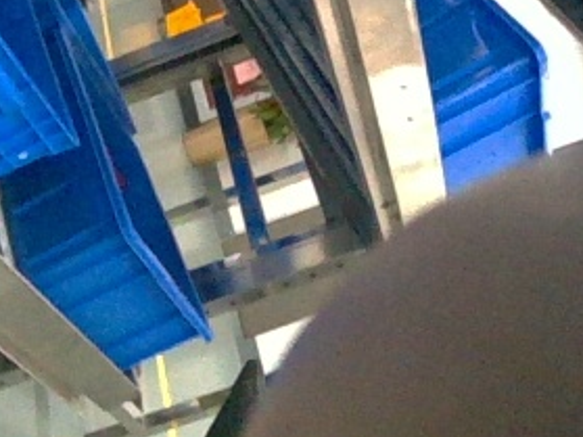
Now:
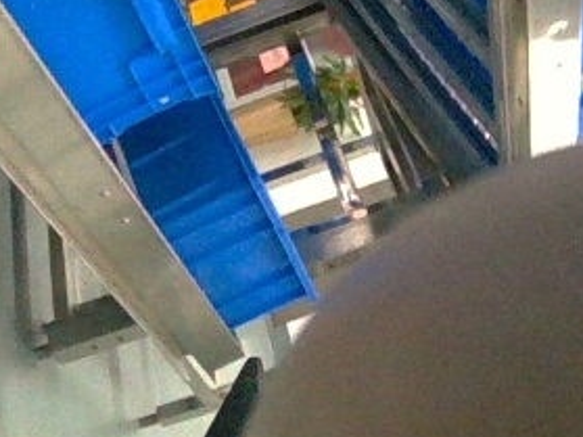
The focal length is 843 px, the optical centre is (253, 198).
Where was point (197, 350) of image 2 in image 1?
[88, 390]
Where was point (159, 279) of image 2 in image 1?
[34, 325]
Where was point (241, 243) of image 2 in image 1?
[122, 287]
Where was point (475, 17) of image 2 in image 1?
hidden
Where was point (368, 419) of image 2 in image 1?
on the gripper
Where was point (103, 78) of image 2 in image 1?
out of view
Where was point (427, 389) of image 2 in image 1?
on the gripper
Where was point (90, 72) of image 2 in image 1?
out of view
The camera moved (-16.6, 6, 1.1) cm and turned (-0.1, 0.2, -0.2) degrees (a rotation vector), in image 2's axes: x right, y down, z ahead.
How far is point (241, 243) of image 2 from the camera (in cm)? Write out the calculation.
Match in image 1: (122, 287)
Lens distortion: small
Without the rotation = (122, 287) rotated by (0.1, -0.2, 0.2) degrees = (119, 285)
Shift in x = 119 - 241 = -122 px
Pixels from centre = 119 - 253 = -134 px
Depth = (focal length * move right - pixels from centre * move ahead) / shift = (843 * (-16.6) - (-134) * 1.1) / (-122) = (-13993.8 - (-147.4)) / (-122) = -13846.4 / (-122) = 113.5 cm
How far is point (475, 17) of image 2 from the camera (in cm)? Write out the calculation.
Match in image 1: hidden, so can't triangulate
Estimated depth ≈ 104.1 cm
